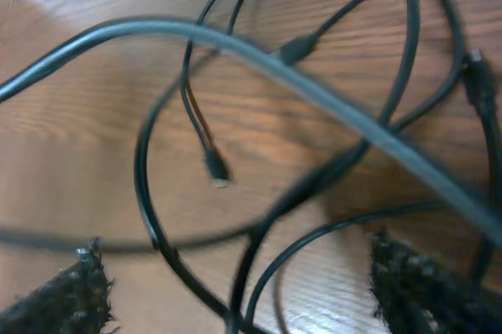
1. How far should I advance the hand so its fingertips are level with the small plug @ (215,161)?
13.1 cm
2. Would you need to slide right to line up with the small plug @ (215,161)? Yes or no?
no
